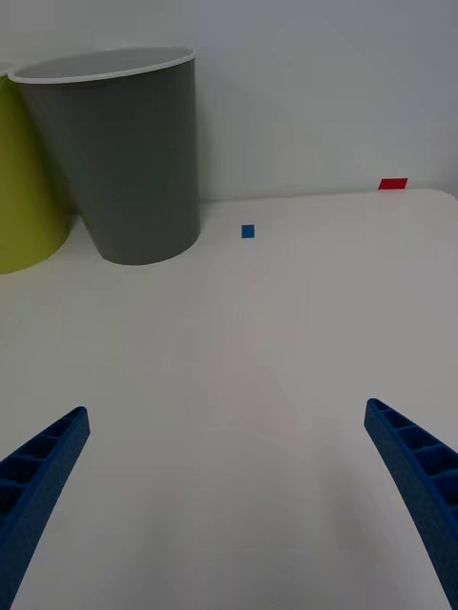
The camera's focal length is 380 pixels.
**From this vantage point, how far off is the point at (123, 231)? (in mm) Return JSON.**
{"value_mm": 466}

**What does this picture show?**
A white table with a gray bin and part of a yellow-green bin at the back left, small blue and red marks near the far edge, and two dark blue gripper fingers in the foreground.

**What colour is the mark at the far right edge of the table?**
Red

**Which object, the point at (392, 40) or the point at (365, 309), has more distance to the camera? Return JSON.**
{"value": "point at (392, 40)"}

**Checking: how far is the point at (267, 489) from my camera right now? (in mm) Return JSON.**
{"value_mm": 272}

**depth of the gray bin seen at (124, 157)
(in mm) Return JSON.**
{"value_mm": 399}

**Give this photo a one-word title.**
Bins

